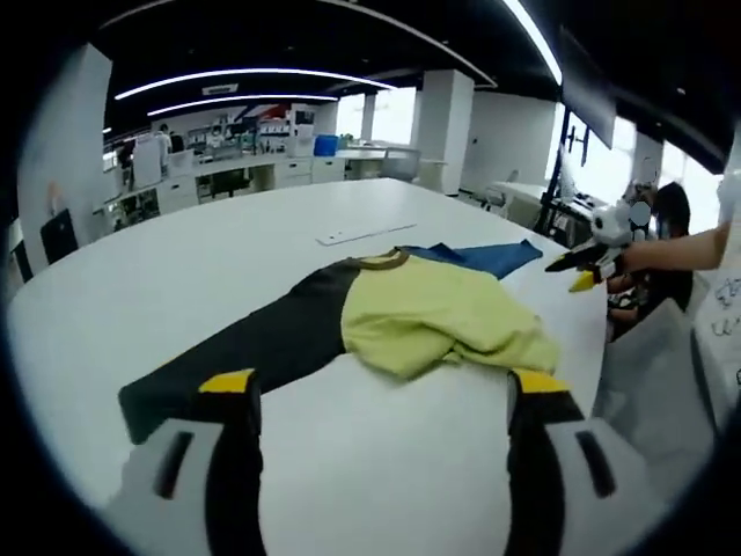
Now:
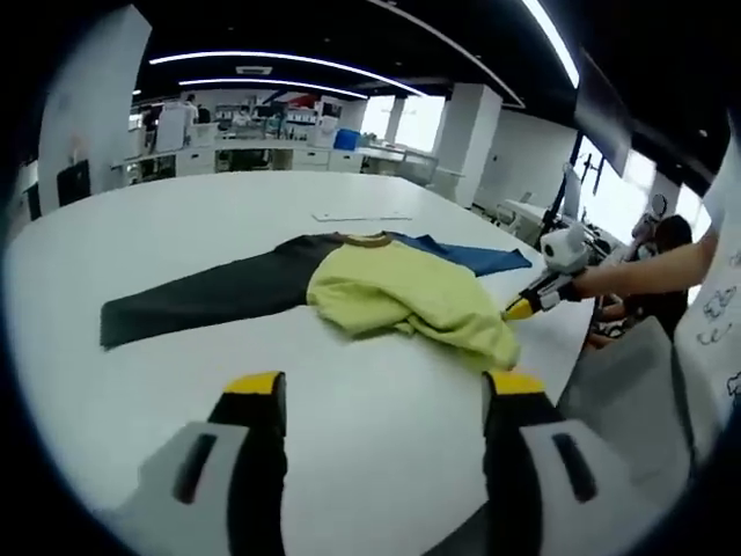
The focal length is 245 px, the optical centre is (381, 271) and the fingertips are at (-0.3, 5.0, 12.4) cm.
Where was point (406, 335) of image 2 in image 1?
[454, 366]
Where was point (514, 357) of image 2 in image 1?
[557, 362]
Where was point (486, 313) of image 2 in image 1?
[528, 326]
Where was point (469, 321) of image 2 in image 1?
[513, 339]
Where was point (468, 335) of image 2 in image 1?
[516, 353]
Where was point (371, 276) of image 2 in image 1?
[402, 305]
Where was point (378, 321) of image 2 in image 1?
[425, 358]
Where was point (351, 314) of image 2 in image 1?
[395, 355]
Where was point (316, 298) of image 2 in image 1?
[354, 343]
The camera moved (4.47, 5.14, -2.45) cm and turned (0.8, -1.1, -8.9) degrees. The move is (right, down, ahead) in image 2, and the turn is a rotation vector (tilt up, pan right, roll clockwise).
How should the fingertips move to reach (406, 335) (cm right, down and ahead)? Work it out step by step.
In image 1: (454, 366)
Lens distortion: too large to triangulate
Depth by eye ≈ 30.1 cm
Right of the camera ≈ 3.3 cm
Down from the camera ≈ 8.2 cm
Offset = (right, down, depth) - fingertips = (3.3, 8.2, 30.1) - (-0.3, 5.0, 12.4) = (3.6, 3.2, 17.7) cm
Would the fingertips close on that exact spot? no
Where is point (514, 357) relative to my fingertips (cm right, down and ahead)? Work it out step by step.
In image 1: (557, 362)
Lens distortion: too large to triangulate
Depth by eye ≈ 27.7 cm
Right of the camera ≈ 17.8 cm
Down from the camera ≈ 11.5 cm
Offset = (right, down, depth) - fingertips = (17.8, 11.5, 27.7) - (-0.3, 5.0, 12.4) = (18.1, 6.5, 15.3) cm
Would the fingertips close on that exact spot? no
